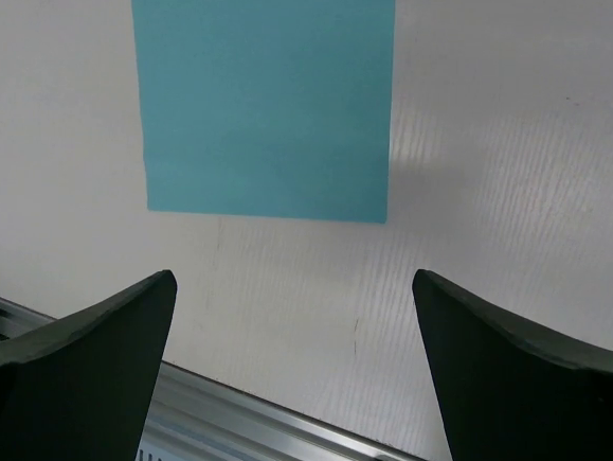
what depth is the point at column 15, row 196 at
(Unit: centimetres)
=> Close to 39.6cm.
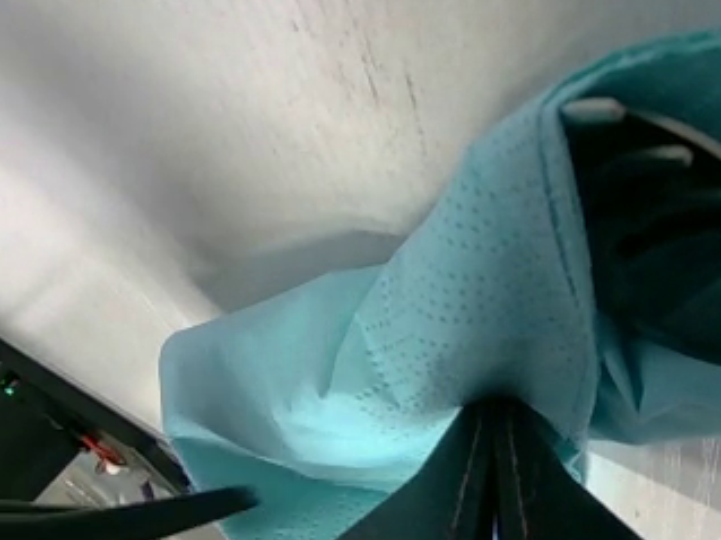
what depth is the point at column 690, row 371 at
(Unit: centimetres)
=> Close to 9.7cm.
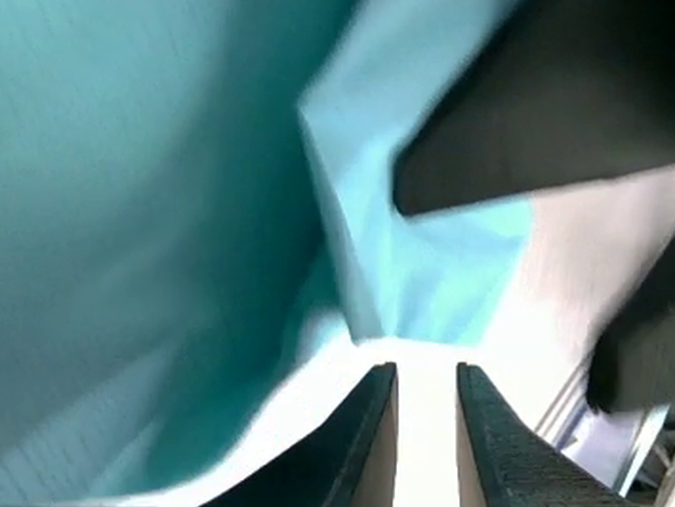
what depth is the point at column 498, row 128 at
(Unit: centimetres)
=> Close to 14.4cm.
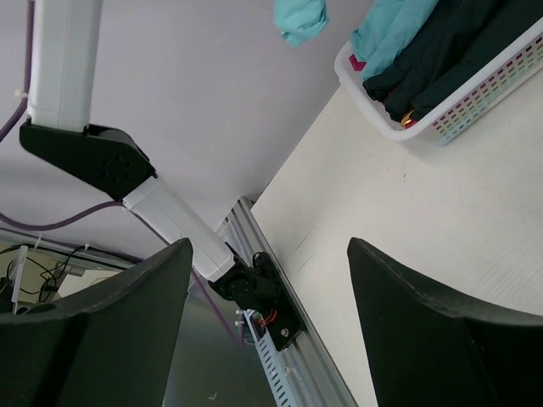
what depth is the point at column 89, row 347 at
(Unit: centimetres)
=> Close to 6.7cm.
